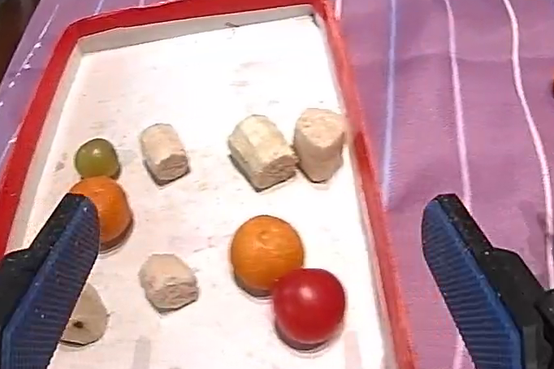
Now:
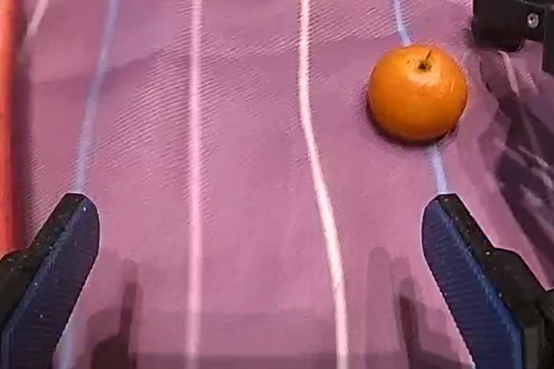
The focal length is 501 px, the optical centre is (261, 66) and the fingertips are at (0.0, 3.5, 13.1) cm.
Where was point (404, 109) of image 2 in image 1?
out of view
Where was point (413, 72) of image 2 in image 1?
out of view
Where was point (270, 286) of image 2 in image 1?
[508, 182]
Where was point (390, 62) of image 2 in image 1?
out of view
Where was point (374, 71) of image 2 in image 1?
out of view
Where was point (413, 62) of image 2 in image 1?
out of view
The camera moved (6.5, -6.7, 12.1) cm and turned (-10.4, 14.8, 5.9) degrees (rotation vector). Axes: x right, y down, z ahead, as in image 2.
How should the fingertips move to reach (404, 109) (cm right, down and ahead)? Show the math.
Match in image 1: out of view, so can't triangulate
Estimated depth ≈ 16.3 cm
Right of the camera = (x − centre x) × depth ÷ focal length = (404 − 261) × 16.3 ÷ 501 = 4.7 cm
Down from the camera = (y − centre y) × depth ÷ focal length = (109 − 66) × 16.3 ÷ 501 = 1.4 cm
Offset = (right, down, depth) − fingertips = (4.7, 1.4, 16.3) − (0.0, 3.5, 13.1) = (4.7, -2.1, 3.2) cm
Is that point where the fingertips would close? no
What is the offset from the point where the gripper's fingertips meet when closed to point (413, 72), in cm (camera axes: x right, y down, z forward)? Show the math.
Match in image 1: out of view, so can't triangulate
Estimated depth ≈ 16.3 cm
Right of the camera ≈ 5.1 cm
Down from the camera ≈ 0.2 cm
Offset = (right, down, depth) − fingertips = (5.1, 0.2, 16.3) − (0.0, 3.5, 13.1) = (5.1, -3.3, 3.2) cm
Is that point where the fingertips would close? no
